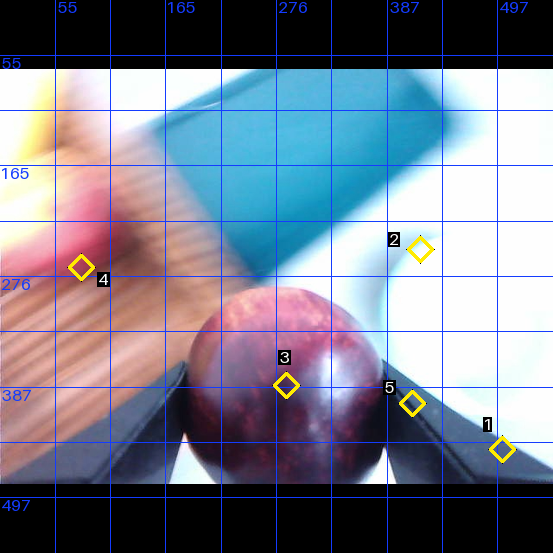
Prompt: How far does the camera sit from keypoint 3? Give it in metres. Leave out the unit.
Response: 0.089

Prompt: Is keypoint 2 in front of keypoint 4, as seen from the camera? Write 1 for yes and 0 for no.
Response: 0

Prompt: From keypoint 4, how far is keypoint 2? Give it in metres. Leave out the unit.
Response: 0.252

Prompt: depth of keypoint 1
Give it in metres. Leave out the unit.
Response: 0.074

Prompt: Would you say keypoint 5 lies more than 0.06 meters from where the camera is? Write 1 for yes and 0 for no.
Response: 1

